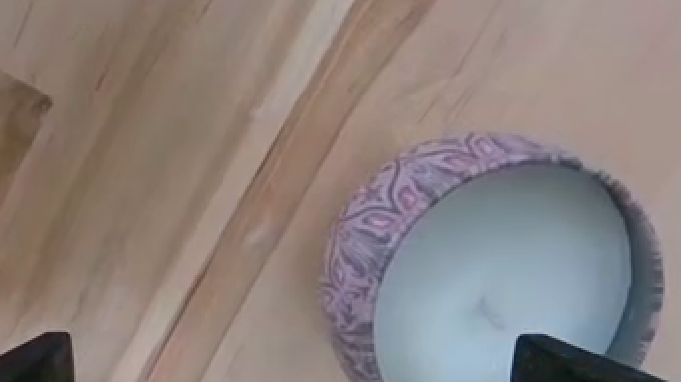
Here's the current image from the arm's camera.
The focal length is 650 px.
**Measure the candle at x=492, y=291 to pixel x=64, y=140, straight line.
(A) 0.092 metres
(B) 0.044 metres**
(A)

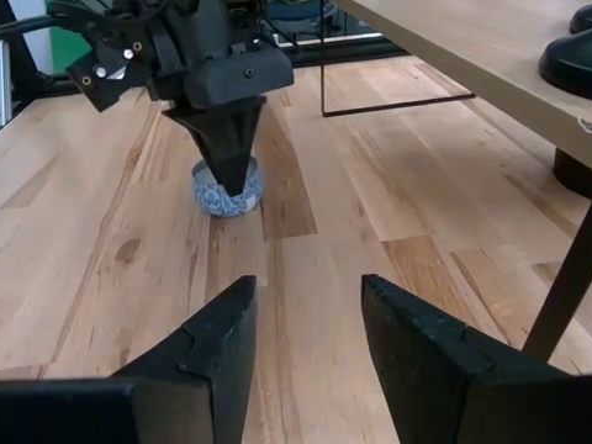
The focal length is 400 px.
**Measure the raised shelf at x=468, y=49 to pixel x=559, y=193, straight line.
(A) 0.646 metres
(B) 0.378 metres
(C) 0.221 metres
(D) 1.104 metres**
(C)

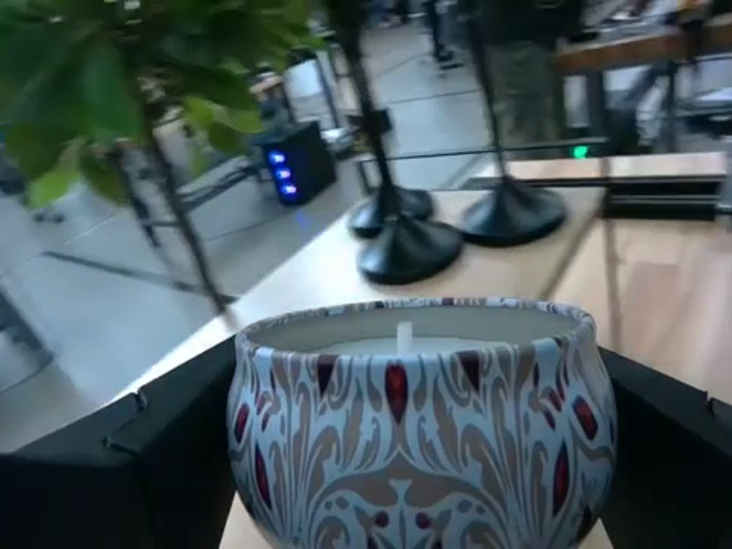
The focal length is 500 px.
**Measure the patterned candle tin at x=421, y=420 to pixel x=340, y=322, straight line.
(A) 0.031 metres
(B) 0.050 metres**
(B)

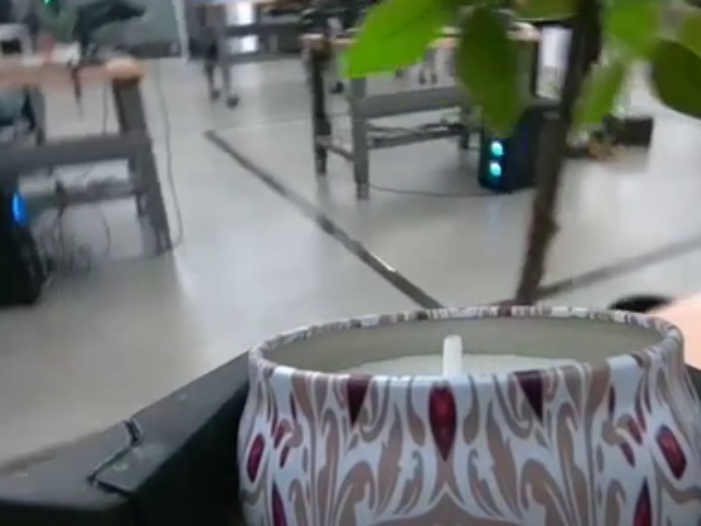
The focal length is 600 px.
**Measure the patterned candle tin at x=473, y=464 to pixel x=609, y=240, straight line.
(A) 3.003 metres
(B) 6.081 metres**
(A)

